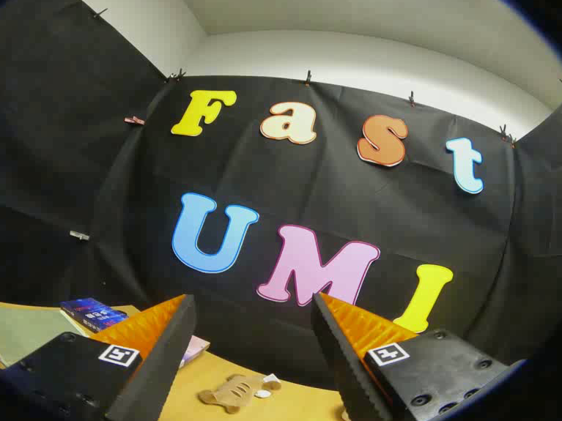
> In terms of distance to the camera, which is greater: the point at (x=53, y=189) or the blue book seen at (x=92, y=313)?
The point at (x=53, y=189)
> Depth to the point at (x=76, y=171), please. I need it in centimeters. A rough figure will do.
Approx. 81 cm
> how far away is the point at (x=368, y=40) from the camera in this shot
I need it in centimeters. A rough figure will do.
Approx. 113 cm
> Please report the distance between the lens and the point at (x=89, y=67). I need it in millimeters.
Approx. 647 mm
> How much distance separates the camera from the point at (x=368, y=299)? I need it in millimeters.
Approx. 717 mm
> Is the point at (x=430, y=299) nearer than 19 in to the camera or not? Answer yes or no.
No
